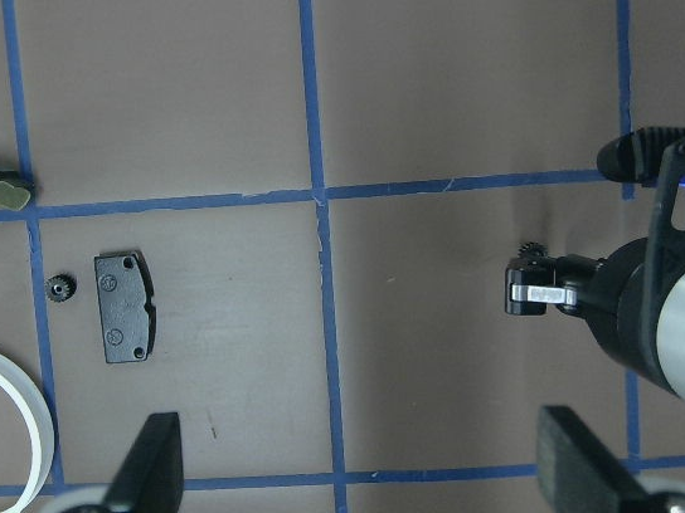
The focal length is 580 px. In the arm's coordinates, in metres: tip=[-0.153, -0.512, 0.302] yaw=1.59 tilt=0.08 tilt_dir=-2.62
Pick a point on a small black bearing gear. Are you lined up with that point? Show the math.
Small black bearing gear: pixel (61, 287)
Where the gripper would land: (343, 267)
Gap right in the image: about -0.230 m
Gap up in the image: about -0.010 m
Image right, in the arm's axes = (cos(yaw), sin(yaw)) = (cos(1.59), sin(1.59)) = (-0.019, 1.000)
Image up, in the arm's axes = (-sin(yaw), cos(yaw)) = (-1.000, -0.019)
Move = gap right * image right + gap up * image up = -0.230 * (-0.019, 1.000) + (-0.010) * (-1.000, -0.019) = (0.014, -0.230) m
New position = tip + move = (-0.153, -0.512) + (0.014, -0.230) = (-0.139, -0.742) m
Distance to move = sqrt(0.014^2 + (-0.230)^2) = 0.230 m
Lined up (within 0.02 m)? 0.230 >= 0.02, so no
